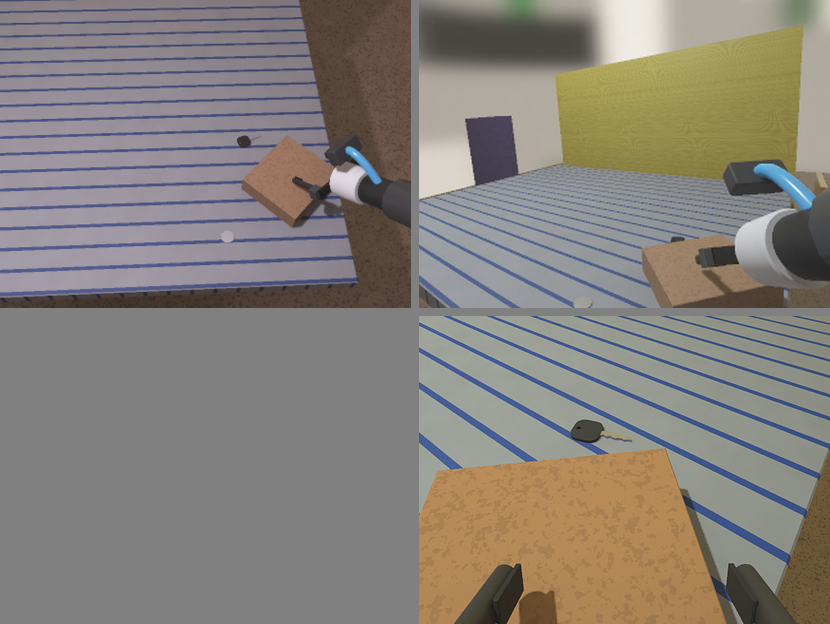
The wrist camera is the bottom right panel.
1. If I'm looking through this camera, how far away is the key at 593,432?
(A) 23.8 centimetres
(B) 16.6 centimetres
(A) 23.8 centimetres
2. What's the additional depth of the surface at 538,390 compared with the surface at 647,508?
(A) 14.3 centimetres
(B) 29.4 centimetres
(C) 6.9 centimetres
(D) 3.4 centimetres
(A) 14.3 centimetres
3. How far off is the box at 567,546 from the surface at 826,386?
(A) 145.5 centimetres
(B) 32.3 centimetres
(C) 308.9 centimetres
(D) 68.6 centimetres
(B) 32.3 centimetres
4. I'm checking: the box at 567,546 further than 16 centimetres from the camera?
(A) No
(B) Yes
(A) No
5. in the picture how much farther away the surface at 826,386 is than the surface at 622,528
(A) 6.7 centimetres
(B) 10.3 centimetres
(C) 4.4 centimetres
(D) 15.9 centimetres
(D) 15.9 centimetres
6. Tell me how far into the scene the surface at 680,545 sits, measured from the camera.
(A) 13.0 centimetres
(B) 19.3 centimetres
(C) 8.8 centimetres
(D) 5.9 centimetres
(A) 13.0 centimetres
